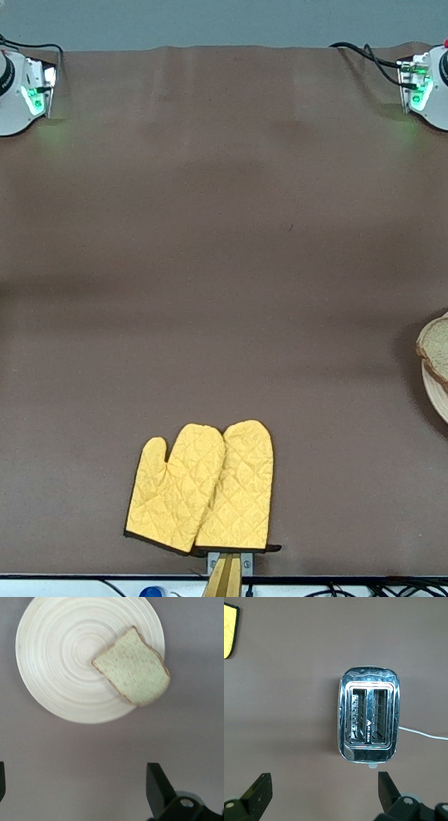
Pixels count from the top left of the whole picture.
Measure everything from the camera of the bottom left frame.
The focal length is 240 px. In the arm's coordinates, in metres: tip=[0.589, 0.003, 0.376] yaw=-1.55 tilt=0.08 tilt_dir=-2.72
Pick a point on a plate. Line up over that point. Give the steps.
Plate: pixel (64, 653)
Going straight down, the gripper lands at: (80, 687)
Offset right in the image ≈ -0.031 m
Offset up in the image ≈ 0.075 m
Image right, in the arm's axes = (cos(yaw), sin(yaw)) = (cos(-1.55), sin(-1.55)) = (0.021, -1.000)
Image up, in the arm's axes = (-sin(yaw), cos(yaw)) = (1.000, 0.021)
Move = offset right · image right + offset up · image up = -0.031 · (0.021, -1.000) + 0.075 · (1.000, 0.021) = (0.074, 0.033) m
Target = tip + move = (0.589, 0.003) + (0.074, 0.033) = (0.663, 0.036) m
Length of the move = √(0.074² + 0.033²) = 0.081 m
Lined up before the move (within 0.02 m)? 0.081 ≥ 0.02, so no
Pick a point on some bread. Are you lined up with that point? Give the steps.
Bread: pixel (133, 667)
Going straight down, the gripper lands at: (80, 687)
Offset right in the image ≈ 0.110 m
Offset up in the image ≈ 0.044 m
Image right, in the arm's axes = (cos(yaw), sin(yaw)) = (cos(-1.55), sin(-1.55)) = (0.021, -1.000)
Image up, in the arm's axes = (-sin(yaw), cos(yaw)) = (1.000, 0.021)
Move = offset right · image right + offset up · image up = 0.110 · (0.021, -1.000) + 0.044 · (1.000, 0.021) = (0.046, -0.109) m
Target = tip + move = (0.589, 0.003) + (0.046, -0.109) = (0.635, -0.106) m
Length of the move = √(0.046² + (-0.109)²) = 0.118 m
Lined up (within 0.02 m)? 0.118 ≥ 0.02, so no
